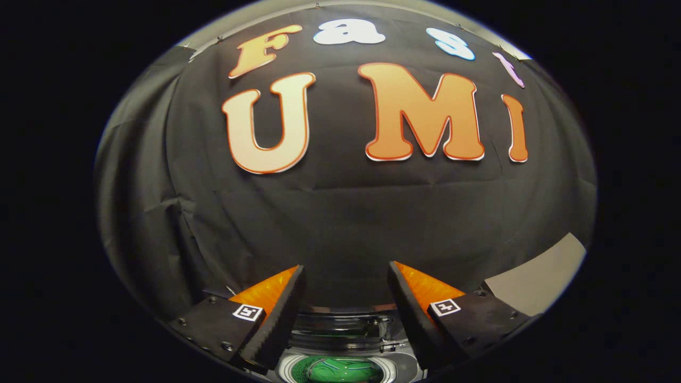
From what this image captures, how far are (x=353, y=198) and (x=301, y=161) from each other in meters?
0.181

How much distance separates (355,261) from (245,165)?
49.5cm

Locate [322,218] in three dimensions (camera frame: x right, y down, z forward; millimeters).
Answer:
(-65, 80, 484)

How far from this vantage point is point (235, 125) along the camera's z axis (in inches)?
16.58

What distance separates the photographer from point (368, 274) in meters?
0.528

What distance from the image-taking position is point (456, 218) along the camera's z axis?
17.93 inches

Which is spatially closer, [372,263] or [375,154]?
[375,154]

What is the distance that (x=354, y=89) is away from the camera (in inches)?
14.85

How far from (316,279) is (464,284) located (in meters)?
0.665

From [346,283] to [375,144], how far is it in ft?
1.773

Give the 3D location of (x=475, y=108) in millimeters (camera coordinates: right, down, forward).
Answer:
(407, -310, 343)

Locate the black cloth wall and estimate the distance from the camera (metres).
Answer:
[340, 212], 0.475 metres

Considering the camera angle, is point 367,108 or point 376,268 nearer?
point 367,108

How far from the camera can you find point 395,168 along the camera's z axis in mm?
430

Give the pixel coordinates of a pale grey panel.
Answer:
(537, 276)

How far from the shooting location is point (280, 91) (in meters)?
0.384

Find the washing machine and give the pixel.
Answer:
[340, 335]

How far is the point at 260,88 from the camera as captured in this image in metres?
0.383

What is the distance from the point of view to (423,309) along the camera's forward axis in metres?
0.066
